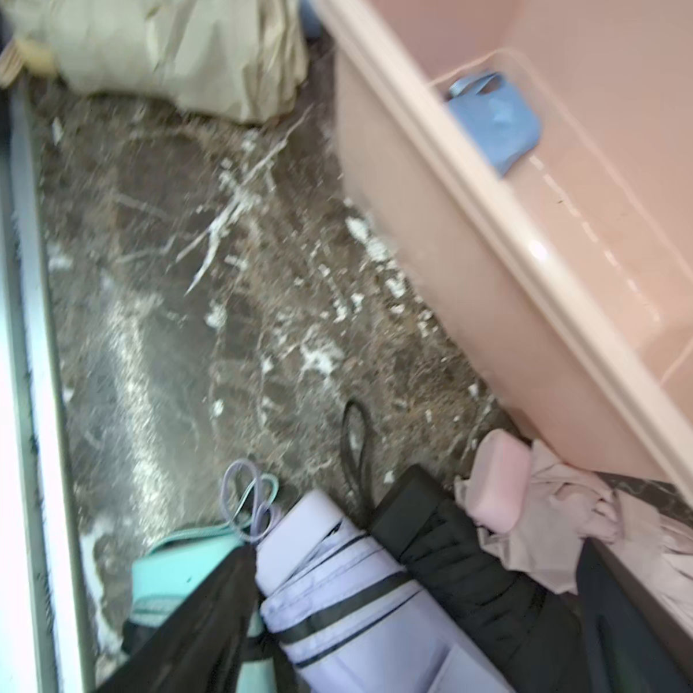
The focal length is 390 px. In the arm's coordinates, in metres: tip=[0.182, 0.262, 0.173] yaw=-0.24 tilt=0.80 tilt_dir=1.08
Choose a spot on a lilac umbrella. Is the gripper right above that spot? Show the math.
Lilac umbrella: pixel (345, 576)
Going straight down, the gripper lands at: (349, 520)
Offset right in the picture ≈ -0.002 m
Offset up in the picture ≈ -0.024 m
Picture right, in the arm's axes = (cos(yaw), sin(yaw)) = (cos(-0.24), sin(-0.24)) = (0.971, -0.238)
Picture up, in the arm's axes = (-sin(yaw), cos(yaw)) = (0.238, 0.971)
Move = offset right · picture right + offset up · picture up = -0.002 · (0.971, -0.238) + (-0.024) · (0.238, 0.971) = (-0.008, -0.023) m
New position = tip + move = (0.182, 0.262) + (-0.008, -0.023) = (0.174, 0.239) m
Distance to move = √((-0.008)² + (-0.023)²) = 0.024 m
Lined up (within 0.02 m)? 0.024 ≥ 0.02, so no
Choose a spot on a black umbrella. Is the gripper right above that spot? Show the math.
Black umbrella: pixel (465, 558)
Going straight down, the gripper lands at: (349, 520)
Offset right in the picture ≈ 0.065 m
Offset up in the picture ≈ -0.018 m
Picture right, in the arm's axes = (cos(yaw), sin(yaw)) = (cos(-0.24), sin(-0.24)) = (0.971, -0.238)
Picture up, in the arm's axes = (-sin(yaw), cos(yaw)) = (0.238, 0.971)
Move = offset right · picture right + offset up · picture up = 0.065 · (0.971, -0.238) + (-0.018) · (0.238, 0.971) = (0.059, -0.033) m
New position = tip + move = (0.182, 0.262) + (0.059, -0.033) = (0.241, 0.229) m
Distance to move = √(0.059² + (-0.033)²) = 0.068 m
Lined up (within 0.02 m)? 0.068 ≥ 0.02, so no
